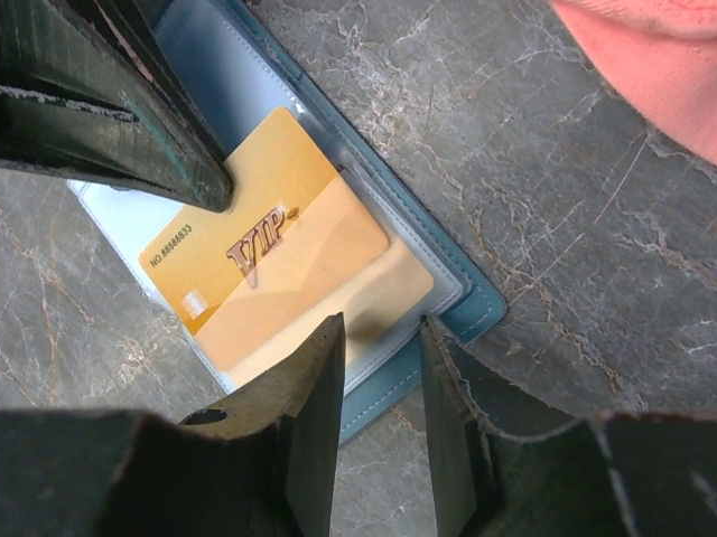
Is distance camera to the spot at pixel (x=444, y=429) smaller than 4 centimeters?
no
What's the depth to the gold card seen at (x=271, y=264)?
Looks like 16 centimeters.
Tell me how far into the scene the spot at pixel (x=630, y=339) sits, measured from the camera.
Approximately 13 centimeters.
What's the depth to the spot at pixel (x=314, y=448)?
Its depth is about 8 centimeters.
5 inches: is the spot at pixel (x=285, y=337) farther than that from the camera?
yes
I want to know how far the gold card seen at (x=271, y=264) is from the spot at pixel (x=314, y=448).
Straight line: 9 centimeters.
